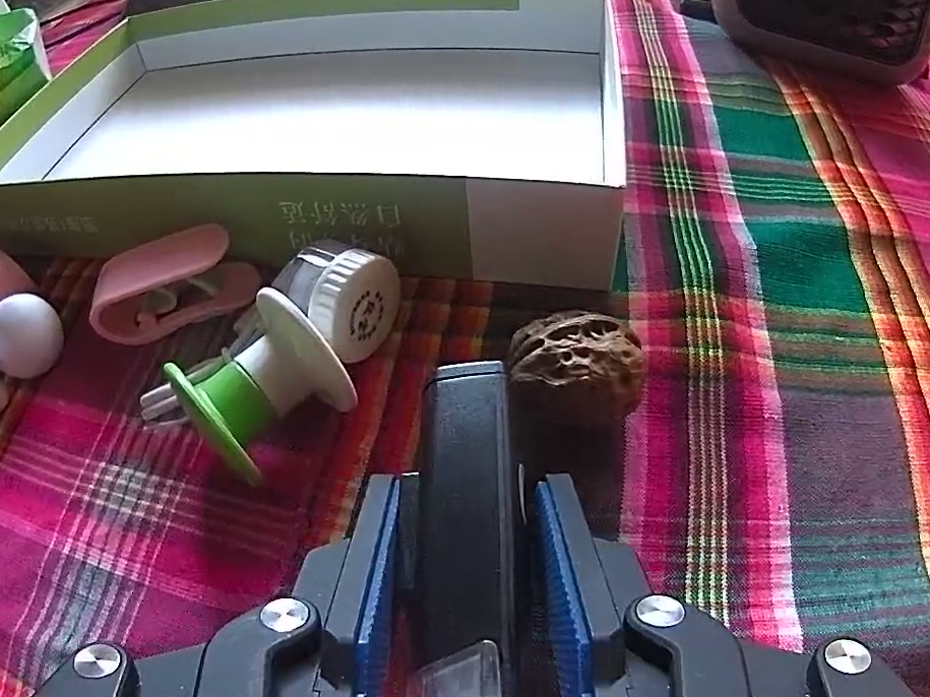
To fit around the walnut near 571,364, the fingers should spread 30 millimeters.
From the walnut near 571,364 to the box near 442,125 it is 130 millimeters.
